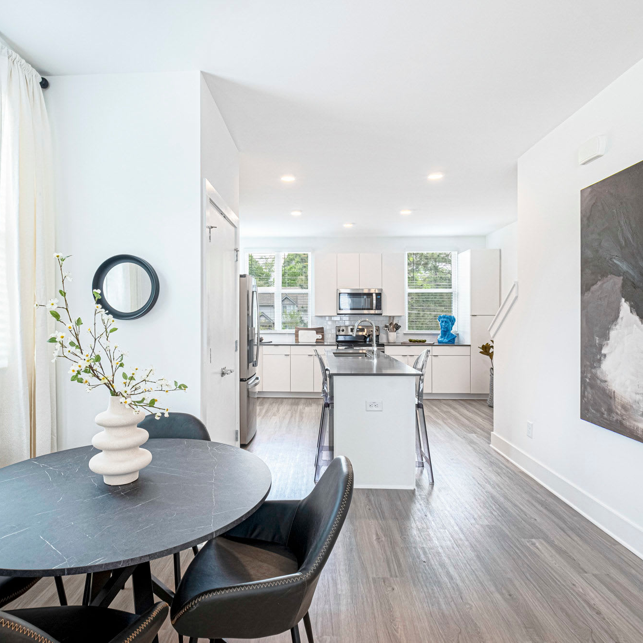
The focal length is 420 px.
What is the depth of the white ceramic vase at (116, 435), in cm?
138.1
